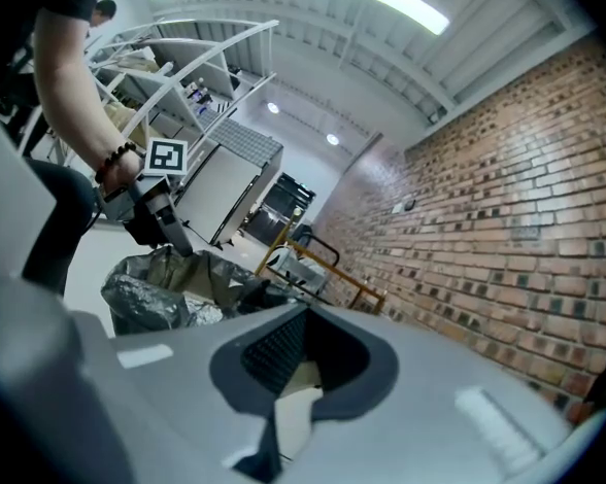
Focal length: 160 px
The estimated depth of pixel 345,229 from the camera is 2.18m.
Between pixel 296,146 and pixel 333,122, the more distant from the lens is pixel 296,146.
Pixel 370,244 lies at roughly 1.35m from the camera.
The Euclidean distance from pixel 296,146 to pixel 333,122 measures 1.59m.
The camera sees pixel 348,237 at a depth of 1.91m.
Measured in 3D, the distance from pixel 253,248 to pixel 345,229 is 2.27m.
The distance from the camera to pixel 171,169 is 0.18m.
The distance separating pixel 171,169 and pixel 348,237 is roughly 1.90m.
